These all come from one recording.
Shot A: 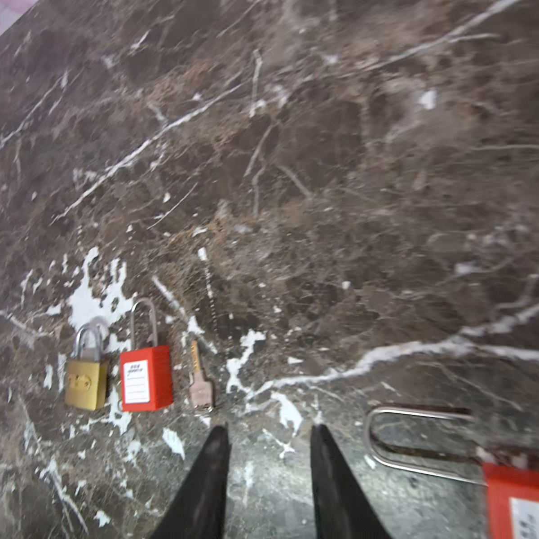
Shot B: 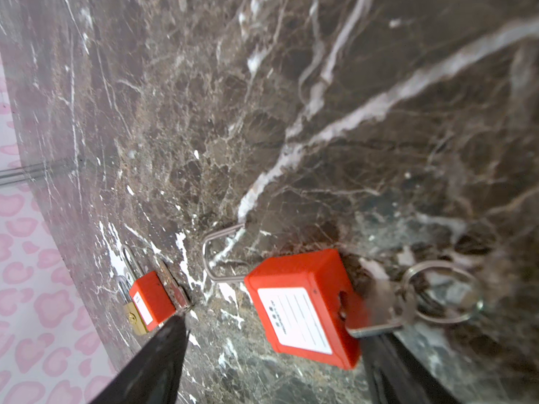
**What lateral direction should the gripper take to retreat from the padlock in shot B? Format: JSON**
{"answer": "right"}

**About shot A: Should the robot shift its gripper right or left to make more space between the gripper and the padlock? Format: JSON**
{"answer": "right"}

